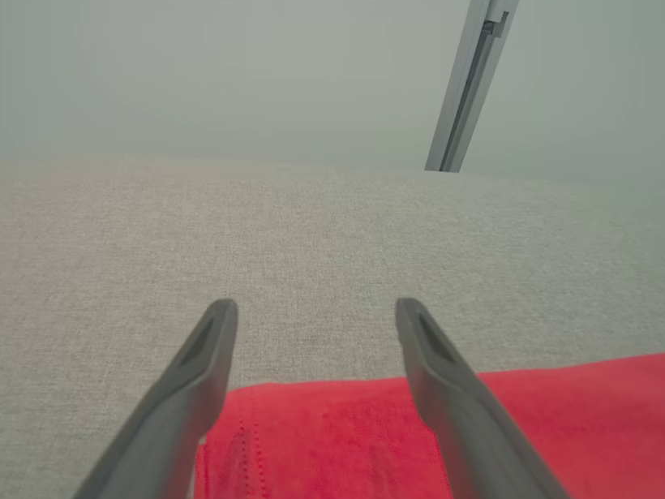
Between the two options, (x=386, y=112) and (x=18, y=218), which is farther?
(x=386, y=112)

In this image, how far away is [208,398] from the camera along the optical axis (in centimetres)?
7.6

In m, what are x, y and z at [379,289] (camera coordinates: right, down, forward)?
(0.027, 0.023, 0.226)

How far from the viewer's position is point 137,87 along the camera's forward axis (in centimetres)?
58.4

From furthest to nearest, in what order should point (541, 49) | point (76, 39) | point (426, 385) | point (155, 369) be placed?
point (541, 49) → point (76, 39) → point (155, 369) → point (426, 385)

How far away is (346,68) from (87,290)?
51.7 cm

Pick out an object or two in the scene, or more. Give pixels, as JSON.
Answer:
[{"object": "garment", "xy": [534, 426]}]

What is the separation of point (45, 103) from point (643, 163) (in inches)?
39.69

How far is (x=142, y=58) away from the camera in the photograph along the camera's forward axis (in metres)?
0.56

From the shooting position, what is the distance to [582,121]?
0.69 meters

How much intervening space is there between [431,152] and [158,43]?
1.465ft

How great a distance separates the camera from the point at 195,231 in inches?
10.21

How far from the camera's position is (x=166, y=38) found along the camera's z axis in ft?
1.83

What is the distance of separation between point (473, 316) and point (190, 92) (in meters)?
0.55

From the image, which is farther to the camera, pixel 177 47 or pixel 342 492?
pixel 177 47

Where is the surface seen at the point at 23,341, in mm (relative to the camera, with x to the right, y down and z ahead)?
(-141, 42, 173)

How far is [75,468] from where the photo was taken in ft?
0.43

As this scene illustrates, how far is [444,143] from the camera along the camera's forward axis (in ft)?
2.27
